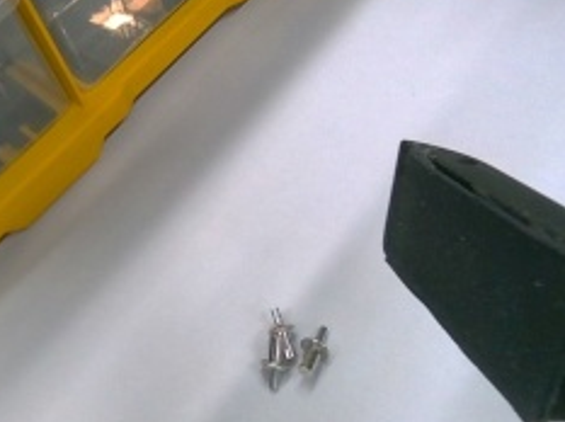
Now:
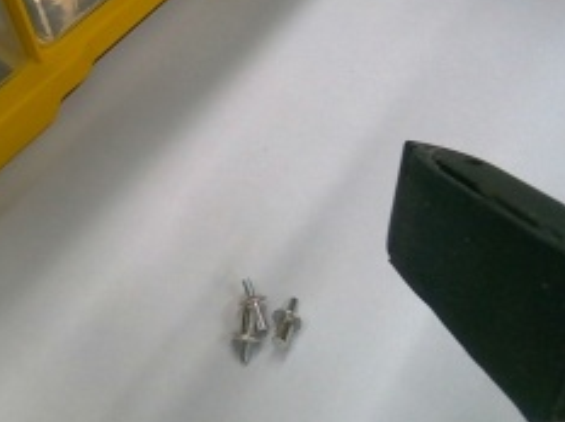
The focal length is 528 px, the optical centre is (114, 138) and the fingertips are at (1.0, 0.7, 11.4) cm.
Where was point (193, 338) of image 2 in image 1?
[224, 366]
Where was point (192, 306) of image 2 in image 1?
[224, 335]
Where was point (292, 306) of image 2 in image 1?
[320, 335]
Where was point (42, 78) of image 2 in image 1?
[84, 120]
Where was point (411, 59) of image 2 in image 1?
[452, 76]
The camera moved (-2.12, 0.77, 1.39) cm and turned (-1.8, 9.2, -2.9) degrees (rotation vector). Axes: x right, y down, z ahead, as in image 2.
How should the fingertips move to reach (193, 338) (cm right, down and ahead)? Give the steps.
Same point in image 1: (224, 366)
Lens distortion: small
Without the rotation = (224, 366) rotated by (1.8, -9.2, 2.9) degrees = (126, 346)
Parallax in x = 126 - 193 = -67 px
Pixels from centre = 126 - 114 = 12 px
Depth = (focal length * move right - pixels from centre * move ahead) / parallax = (528 * (-2.12) - 12 * 1.39) / (-67) = (-1119.36 - 16.68) / (-67) = -1136.04 / (-67) = 17.0 cm
Right of the camera = (x - centre x) * depth / focal length = (193 - 114) * 17.0 / 528 = 2.5 cm
Down from the camera = (y - centre y) * depth / focal length = (338 - 138) * 17.0 / 528 = 6.4 cm
Offset = (right, down, depth) - fingertips = (2.5, 6.4, 17.0) - (1.0, 0.7, 11.4) = (1.5, 5.7, 5.6) cm
Between the fingers? no
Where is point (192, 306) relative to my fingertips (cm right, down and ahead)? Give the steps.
Same point in image 1: (224, 335)
Lens distortion: small
Without the rotation = (224, 335) rotated by (1.8, -9.2, 2.9) degrees = (128, 316)
Parallax in x = 128 - 192 = -64 px
Pixels from centre = 128 - 114 = 14 px
Depth = (focal length * move right - pixels from centre * move ahead) / parallax = (528 * (-2.12) - 14 * 1.39) / (-64) = (-1119.36 - 19.46) / (-64) = -1138.82 / (-64) = 17.8 cm
Right of the camera = (x - centre x) * depth / focal length = (192 - 114) * 17.8 / 528 = 2.6 cm
Down from the camera = (y - centre y) * depth / focal length = (306 - 138) * 17.8 / 528 = 5.7 cm
Offset = (right, down, depth) - fingertips = (2.6, 5.7, 17.8) - (1.0, 0.7, 11.4) = (1.6, 5.0, 6.4) cm
Between the fingers? no
